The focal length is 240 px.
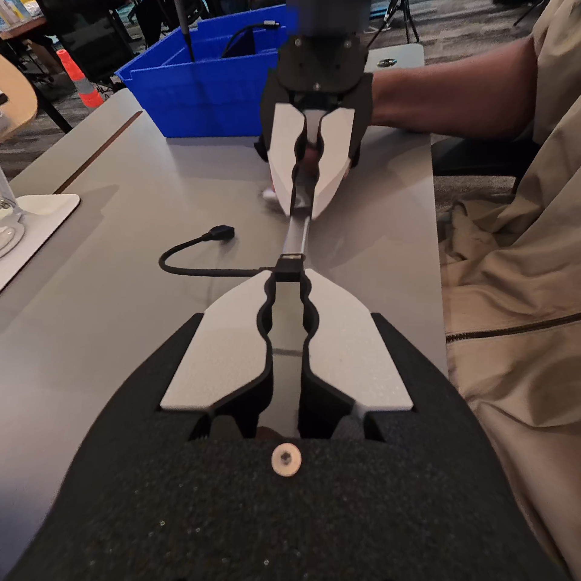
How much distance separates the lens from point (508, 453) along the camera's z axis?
0.221 meters

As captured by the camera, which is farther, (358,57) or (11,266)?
(11,266)

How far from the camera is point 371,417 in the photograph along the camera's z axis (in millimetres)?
61

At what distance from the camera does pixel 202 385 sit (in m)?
0.068

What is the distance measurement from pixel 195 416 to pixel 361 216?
0.847ft

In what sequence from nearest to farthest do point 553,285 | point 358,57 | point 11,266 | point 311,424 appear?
point 311,424 < point 358,57 < point 553,285 < point 11,266

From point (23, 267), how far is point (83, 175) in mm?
208

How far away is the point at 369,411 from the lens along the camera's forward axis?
6.2cm

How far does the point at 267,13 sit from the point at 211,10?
3.746 meters

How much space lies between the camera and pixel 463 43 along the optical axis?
2.058m

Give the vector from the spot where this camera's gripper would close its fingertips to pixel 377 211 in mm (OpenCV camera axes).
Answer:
(97, -78, 126)

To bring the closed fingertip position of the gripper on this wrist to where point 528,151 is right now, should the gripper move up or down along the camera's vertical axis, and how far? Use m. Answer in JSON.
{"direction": "up", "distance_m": 0.171}

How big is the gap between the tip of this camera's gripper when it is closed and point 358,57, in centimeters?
19.5

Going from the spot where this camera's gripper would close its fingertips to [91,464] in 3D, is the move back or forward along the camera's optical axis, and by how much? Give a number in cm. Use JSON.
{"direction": "back", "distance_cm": 9.2}

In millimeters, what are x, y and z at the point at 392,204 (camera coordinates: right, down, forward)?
(113, -96, 271)

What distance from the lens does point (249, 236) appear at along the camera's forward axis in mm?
285

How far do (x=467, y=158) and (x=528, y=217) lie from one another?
133mm

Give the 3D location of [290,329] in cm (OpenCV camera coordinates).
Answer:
(0.0, 3.4, 21.5)

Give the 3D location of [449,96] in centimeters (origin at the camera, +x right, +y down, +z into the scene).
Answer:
(18.5, -22.6, 28.4)

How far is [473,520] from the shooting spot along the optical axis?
41 mm

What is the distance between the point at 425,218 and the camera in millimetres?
252

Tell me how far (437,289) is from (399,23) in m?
3.724

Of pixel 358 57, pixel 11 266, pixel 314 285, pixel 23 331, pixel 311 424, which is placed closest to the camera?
pixel 314 285

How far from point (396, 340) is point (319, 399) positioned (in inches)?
1.31

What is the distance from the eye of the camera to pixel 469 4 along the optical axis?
2490 millimetres

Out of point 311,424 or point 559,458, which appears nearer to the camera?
point 311,424

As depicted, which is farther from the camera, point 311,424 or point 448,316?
point 448,316
